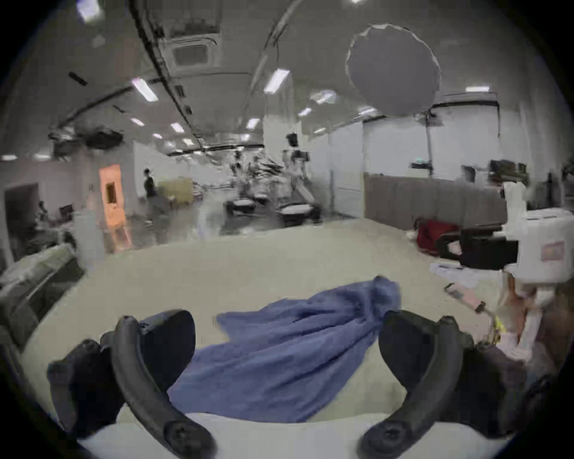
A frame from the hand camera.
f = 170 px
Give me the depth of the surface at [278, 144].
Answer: About 558.1 centimeters
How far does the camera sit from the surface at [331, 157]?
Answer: About 336.4 centimeters
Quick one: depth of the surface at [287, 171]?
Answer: About 240.8 centimeters
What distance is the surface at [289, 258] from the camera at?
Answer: About 72.5 centimeters
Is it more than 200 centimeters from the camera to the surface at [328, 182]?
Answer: Yes
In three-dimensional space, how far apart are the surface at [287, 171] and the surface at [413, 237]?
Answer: About 198.4 centimeters
